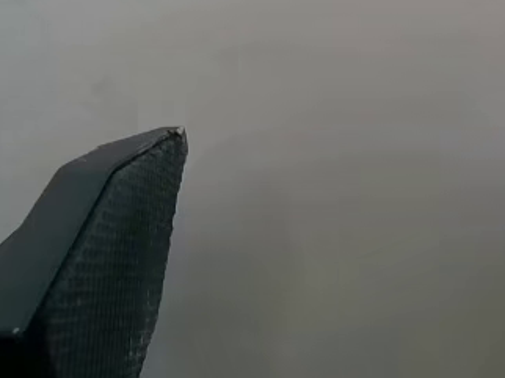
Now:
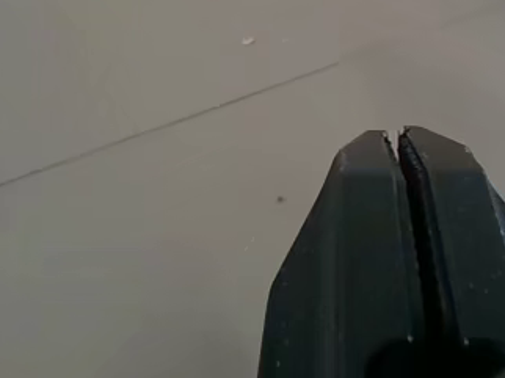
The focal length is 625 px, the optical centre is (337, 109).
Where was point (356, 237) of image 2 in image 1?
on the gripper
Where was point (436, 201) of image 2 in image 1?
on the gripper
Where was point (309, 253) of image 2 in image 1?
on the gripper
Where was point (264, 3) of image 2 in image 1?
out of view
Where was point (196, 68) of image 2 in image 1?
out of view
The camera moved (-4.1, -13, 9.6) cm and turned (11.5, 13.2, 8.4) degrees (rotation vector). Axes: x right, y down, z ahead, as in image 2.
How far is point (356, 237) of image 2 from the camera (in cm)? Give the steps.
Same point in image 1: it moves with the camera, so can't triangulate
Depth ≈ 6.6 cm
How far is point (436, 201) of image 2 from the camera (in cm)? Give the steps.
Same point in image 1: it moves with the camera, so can't triangulate
Depth ≈ 7.2 cm
